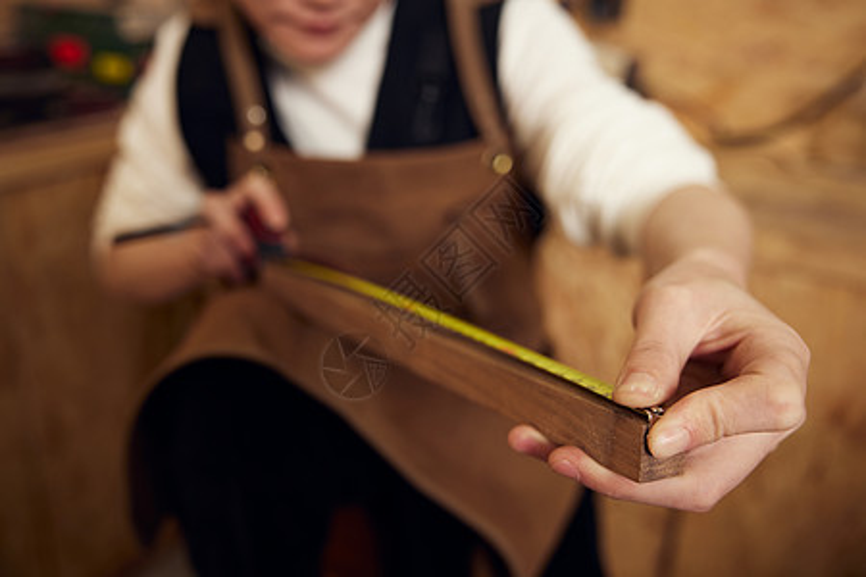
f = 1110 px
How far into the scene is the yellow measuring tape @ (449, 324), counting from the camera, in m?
approx. 0.822 m
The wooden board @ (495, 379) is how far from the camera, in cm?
approx. 76.9 cm
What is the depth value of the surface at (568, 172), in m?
approx. 1.111 m
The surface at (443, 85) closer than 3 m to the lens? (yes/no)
yes
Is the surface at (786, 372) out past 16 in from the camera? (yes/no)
yes
